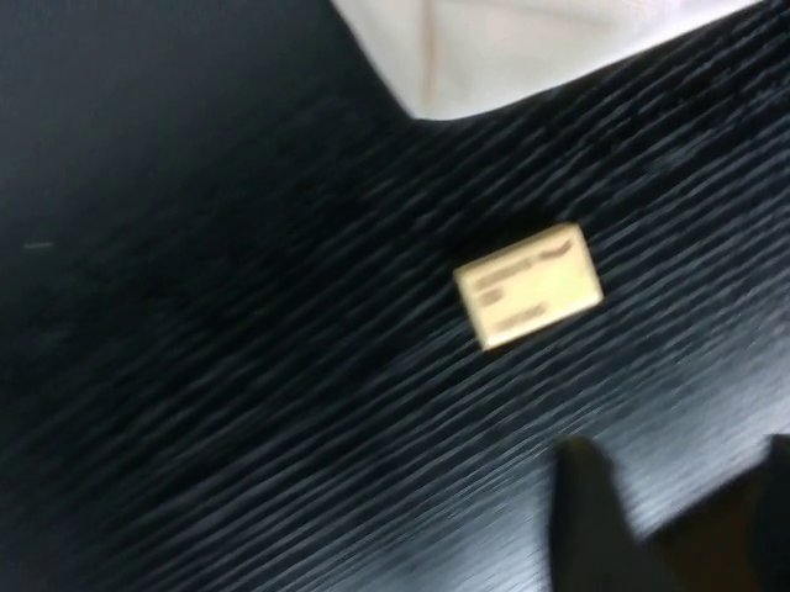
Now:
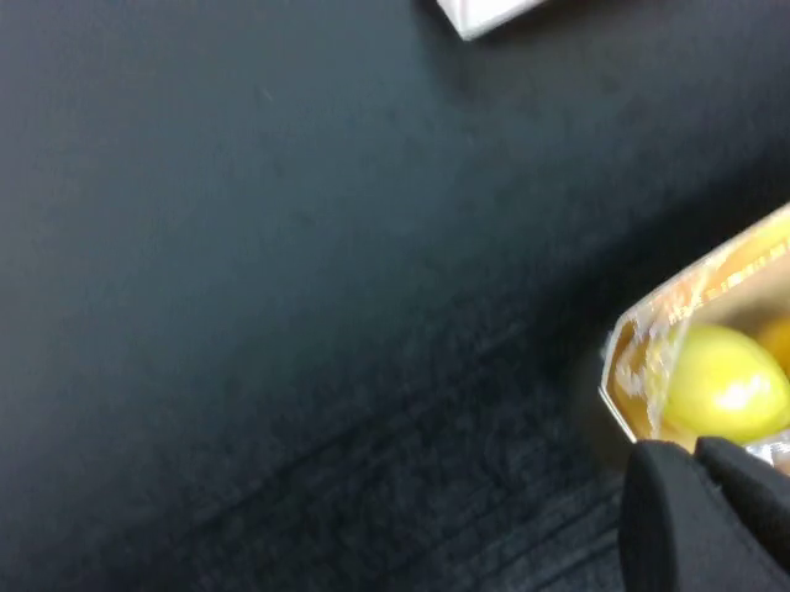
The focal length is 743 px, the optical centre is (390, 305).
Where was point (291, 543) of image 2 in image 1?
out of view
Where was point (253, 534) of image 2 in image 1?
out of view
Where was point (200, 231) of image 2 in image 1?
out of view
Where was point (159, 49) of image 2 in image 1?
out of view
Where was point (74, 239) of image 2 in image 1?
out of view
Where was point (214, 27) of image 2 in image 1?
out of view
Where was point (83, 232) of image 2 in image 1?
out of view
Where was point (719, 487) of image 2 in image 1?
on the gripper
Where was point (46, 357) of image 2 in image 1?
out of view
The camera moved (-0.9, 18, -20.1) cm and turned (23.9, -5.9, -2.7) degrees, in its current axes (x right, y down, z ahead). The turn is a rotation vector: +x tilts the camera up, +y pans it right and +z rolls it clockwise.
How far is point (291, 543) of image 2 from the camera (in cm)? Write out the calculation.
In image 1: out of view, so can't triangulate
Depth ≈ 36.5 cm
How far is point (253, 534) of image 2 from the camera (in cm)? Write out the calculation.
In image 1: out of view, so can't triangulate
Depth ≈ 36.8 cm
